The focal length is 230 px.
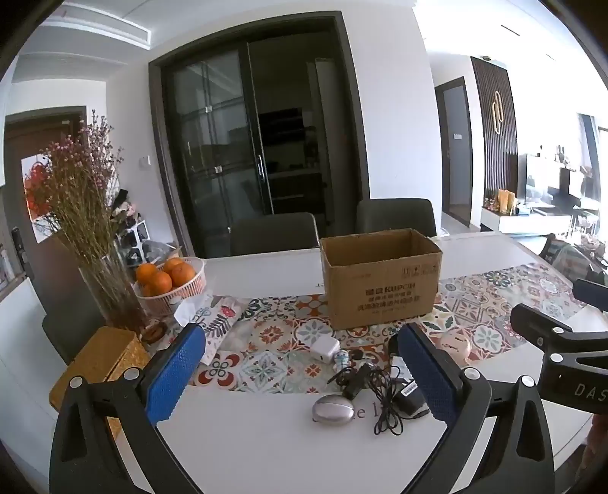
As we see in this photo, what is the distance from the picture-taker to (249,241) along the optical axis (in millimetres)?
943

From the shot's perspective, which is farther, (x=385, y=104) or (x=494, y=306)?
(x=385, y=104)

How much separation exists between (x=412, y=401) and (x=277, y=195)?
3.284 metres

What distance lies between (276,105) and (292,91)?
30.9 cm

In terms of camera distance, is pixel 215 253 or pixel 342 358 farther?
pixel 215 253

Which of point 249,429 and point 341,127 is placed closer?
point 249,429

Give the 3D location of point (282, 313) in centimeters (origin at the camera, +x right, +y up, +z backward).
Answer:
(-4.5, -13.4, -55.3)

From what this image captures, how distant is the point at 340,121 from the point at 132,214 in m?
1.891

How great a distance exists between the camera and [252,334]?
1.631 ft

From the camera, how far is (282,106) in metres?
2.664

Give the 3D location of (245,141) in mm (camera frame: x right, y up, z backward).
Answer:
(-418, 875, -1555)

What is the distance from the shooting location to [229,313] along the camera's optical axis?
1.666 ft

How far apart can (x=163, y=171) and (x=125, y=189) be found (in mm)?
498

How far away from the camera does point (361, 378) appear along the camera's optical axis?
0.327 meters

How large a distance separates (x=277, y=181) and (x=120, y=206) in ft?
7.119

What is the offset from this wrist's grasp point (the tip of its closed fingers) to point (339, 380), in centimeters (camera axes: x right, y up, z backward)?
(6.1, -16.3, -20.7)

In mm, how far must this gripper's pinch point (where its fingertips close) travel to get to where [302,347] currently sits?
345

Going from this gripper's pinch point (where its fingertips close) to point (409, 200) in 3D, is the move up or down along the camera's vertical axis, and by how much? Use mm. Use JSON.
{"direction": "up", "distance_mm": 298}

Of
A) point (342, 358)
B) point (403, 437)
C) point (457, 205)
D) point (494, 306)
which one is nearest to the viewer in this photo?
point (403, 437)

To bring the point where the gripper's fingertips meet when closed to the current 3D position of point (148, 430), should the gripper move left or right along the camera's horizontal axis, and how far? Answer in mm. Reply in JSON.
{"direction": "left", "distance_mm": 42}

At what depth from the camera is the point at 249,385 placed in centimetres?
37.0

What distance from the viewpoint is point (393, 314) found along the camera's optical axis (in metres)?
0.448

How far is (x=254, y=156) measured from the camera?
1596 millimetres

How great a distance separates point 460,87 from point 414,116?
2216mm

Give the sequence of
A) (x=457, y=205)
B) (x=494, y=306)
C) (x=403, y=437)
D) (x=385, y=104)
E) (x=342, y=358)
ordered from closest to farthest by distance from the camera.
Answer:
(x=403, y=437)
(x=342, y=358)
(x=494, y=306)
(x=385, y=104)
(x=457, y=205)

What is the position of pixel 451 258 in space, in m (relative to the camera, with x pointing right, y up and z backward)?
(0.498, 0.001, -0.661)

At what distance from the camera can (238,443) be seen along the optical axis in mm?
264
